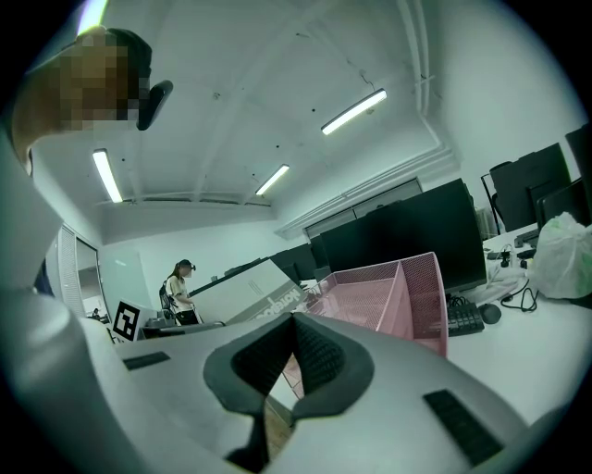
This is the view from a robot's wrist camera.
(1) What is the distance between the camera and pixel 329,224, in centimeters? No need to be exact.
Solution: About 380 cm from the camera.
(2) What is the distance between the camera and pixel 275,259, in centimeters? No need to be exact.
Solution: About 131 cm from the camera.
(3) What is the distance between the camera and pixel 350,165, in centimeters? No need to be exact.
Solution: About 282 cm from the camera.
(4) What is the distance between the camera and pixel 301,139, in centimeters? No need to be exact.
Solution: About 253 cm from the camera.
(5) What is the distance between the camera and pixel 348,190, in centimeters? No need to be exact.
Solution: About 288 cm from the camera.
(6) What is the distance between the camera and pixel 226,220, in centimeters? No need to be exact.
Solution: About 340 cm from the camera.
